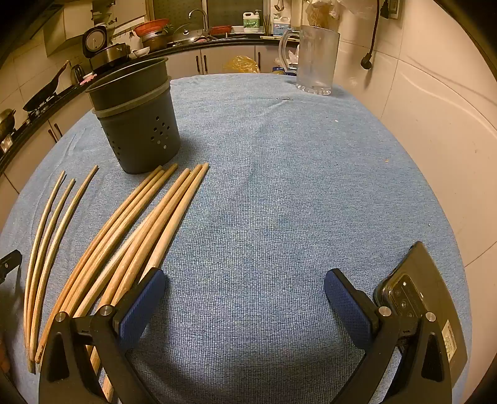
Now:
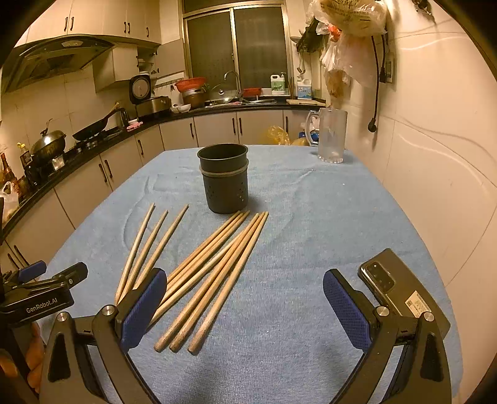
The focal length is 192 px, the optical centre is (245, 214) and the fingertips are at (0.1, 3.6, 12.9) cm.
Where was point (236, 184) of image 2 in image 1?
[148, 121]
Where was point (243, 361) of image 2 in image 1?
out of view
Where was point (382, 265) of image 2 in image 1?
[413, 282]
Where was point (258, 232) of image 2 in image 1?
[183, 206]
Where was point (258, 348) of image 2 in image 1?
out of view
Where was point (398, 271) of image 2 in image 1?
[432, 290]
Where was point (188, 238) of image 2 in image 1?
[84, 224]
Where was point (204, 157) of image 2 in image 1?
[92, 87]
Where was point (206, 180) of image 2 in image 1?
[103, 125]
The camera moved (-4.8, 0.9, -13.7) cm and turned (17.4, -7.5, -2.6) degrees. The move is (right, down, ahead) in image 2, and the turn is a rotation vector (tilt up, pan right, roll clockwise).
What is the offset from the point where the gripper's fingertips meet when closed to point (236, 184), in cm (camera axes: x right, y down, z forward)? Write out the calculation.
Same point in image 1: (148, 121)
Lens distortion: too large to triangulate
Depth by eye ≈ 29.6 cm
Right of the camera = (x - centre x) × depth / focal length = (236 - 245) × 29.6 / 192 = -1.4 cm
Down from the camera = (y - centre y) × depth / focal length = (184 - 214) × 29.6 / 192 = -4.6 cm
From the fingertips = (right, down, depth) - fingertips = (-1.4, -4.6, 29.6) - (0.1, 3.6, 12.9) = (-1.5, -8.2, 16.7) cm
If I closed now, would that point be between the fingertips? no
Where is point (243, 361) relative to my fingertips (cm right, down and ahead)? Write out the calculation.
Same point in image 1: out of view, so can't triangulate
Depth by eye ≈ 13.9 cm
Right of the camera ≈ -0.2 cm
Down from the camera ≈ 13.7 cm
From the fingertips = (right, down, depth) - fingertips = (-0.2, 13.7, 13.9) - (0.1, 3.6, 12.9) = (-0.3, 10.1, 1.0) cm
If I closed now, would that point be between the fingertips? no
